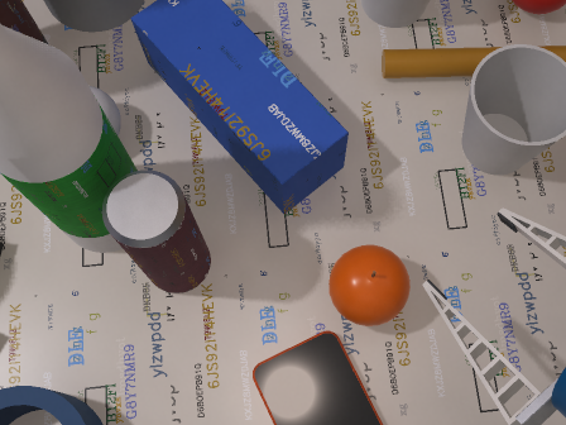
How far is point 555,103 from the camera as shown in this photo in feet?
1.783

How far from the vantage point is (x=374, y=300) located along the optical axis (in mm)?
493

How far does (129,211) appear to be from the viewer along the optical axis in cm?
43.7

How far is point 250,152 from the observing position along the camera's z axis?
52.7 centimetres

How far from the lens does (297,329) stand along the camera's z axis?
0.542 m

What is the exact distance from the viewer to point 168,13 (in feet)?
1.855

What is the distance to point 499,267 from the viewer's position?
55.5cm
